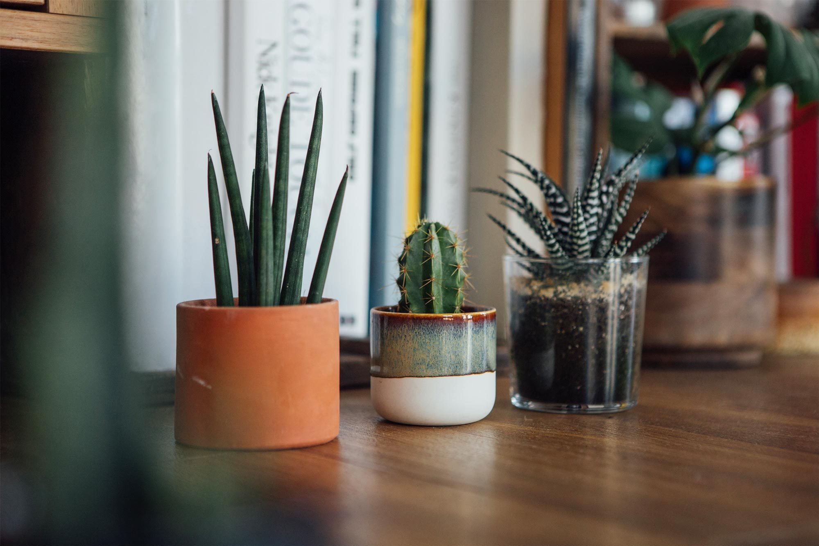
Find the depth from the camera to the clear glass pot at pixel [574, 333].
roughly 70.9 centimetres
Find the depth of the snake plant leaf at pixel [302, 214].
roughly 64.3 centimetres
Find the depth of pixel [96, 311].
roughly 68.3 centimetres
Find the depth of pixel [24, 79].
roughly 68.7 centimetres
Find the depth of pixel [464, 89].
roughly 85.8 centimetres
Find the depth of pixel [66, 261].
roughly 68.2 centimetres
